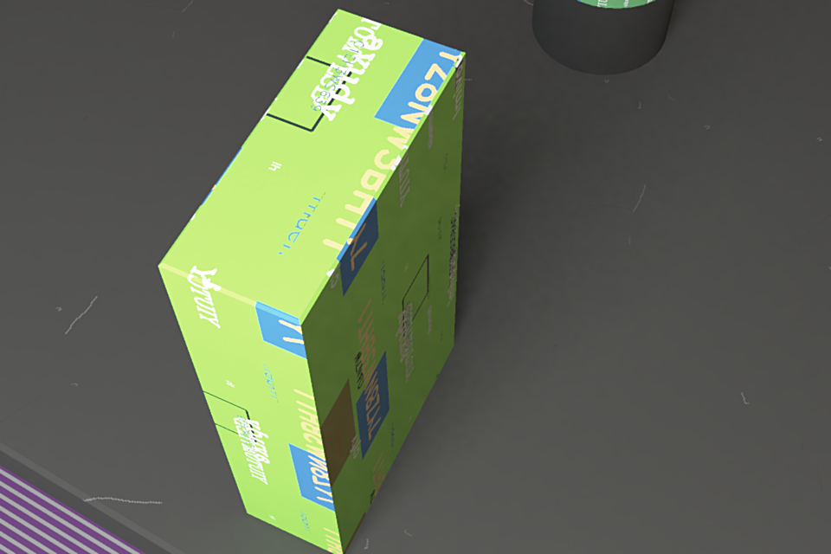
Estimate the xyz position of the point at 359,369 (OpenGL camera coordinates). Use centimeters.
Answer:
(-1.5, -2.5, -32.1)

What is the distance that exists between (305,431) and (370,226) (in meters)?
0.064

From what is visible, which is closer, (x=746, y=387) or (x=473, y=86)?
(x=746, y=387)

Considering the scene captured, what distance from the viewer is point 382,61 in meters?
0.300

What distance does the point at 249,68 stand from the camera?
0.510 metres

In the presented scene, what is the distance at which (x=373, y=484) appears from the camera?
394 mm

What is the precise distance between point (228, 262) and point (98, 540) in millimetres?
1119

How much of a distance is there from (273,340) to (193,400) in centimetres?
16.2

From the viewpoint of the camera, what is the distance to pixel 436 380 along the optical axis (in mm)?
429

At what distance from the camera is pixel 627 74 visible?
0.507m

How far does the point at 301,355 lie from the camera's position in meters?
0.273

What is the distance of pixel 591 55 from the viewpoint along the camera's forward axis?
49.8cm

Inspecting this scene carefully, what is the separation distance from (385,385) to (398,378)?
0.045 ft

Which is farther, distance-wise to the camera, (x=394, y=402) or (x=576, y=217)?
(x=576, y=217)

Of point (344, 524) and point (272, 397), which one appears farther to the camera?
point (344, 524)

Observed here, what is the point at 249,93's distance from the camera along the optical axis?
0.503 meters

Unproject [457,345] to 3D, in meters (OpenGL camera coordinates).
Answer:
(0.016, -0.026, -0.437)
